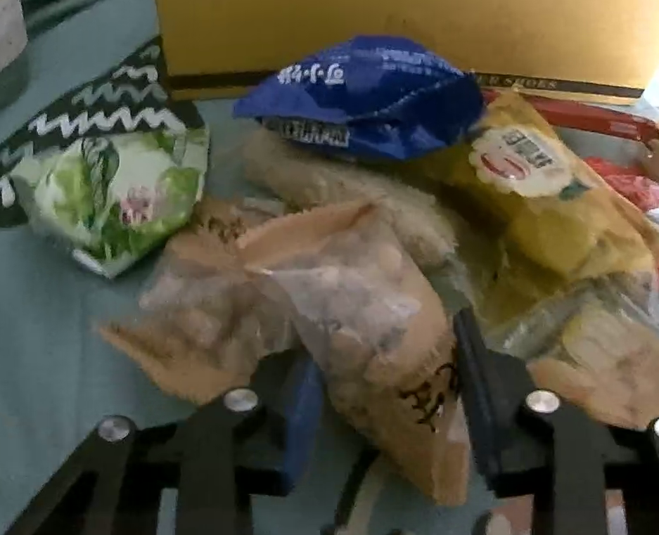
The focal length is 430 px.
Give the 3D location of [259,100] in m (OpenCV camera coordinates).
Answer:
(-0.026, -0.057, 0.141)

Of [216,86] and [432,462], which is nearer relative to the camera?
[432,462]

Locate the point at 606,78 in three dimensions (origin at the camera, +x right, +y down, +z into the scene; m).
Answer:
(0.184, -0.124, 0.225)

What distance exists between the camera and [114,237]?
0.483 ft

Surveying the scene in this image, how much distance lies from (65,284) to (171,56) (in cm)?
12.3

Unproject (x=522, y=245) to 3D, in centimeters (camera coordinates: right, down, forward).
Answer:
(6.6, -0.6, 13.8)

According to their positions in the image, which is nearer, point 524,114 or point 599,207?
point 599,207

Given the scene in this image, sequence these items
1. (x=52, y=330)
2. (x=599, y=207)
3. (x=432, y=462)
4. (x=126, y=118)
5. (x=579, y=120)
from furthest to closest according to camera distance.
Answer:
(x=126, y=118) > (x=579, y=120) > (x=52, y=330) > (x=599, y=207) > (x=432, y=462)

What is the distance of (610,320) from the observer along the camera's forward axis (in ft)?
0.417

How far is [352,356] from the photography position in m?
0.101

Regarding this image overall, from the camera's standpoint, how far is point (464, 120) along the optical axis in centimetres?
13.9

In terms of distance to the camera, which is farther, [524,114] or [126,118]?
[126,118]

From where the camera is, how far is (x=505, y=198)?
13.4 cm

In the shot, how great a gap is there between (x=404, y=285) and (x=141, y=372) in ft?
0.319

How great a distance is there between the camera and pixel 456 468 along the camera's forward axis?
0.362 feet

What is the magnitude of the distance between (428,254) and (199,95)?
0.154 meters

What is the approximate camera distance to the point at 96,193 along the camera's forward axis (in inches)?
6.20

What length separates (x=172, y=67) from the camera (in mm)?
198

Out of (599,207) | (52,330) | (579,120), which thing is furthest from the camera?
(579,120)

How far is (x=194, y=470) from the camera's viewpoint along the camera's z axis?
2.55 inches

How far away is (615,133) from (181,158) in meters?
0.212

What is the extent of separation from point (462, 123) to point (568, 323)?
0.080 metres

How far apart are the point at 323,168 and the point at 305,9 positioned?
86mm
